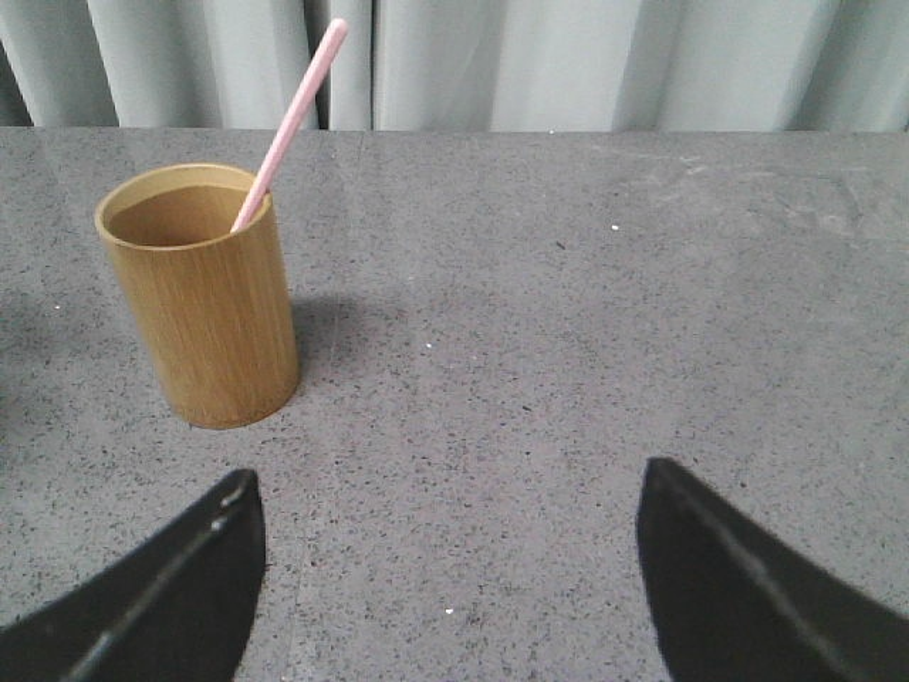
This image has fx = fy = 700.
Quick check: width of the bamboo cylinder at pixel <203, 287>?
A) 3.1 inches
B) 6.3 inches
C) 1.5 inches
A
